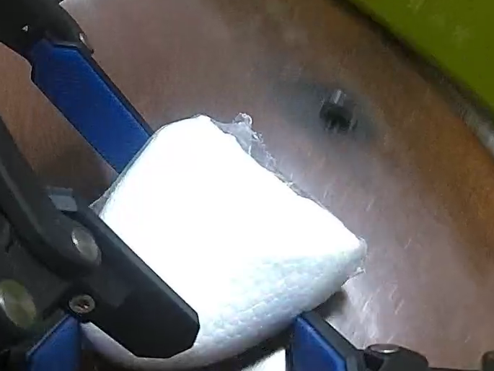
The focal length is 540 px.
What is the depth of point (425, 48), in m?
0.234
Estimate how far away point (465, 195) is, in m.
0.202
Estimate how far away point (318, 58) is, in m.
0.241
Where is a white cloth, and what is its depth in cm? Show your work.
Position in the image: (251, 252)
Endpoints: (105, 196), (277, 331)
Size in the image = √((277 − 105)² + (331 − 196)²) = 219 px
True size ≈ 6.1 cm
Depth = focal length × true size ÷ size in the image = 540 × 6.1 ÷ 219 = 15.0 cm
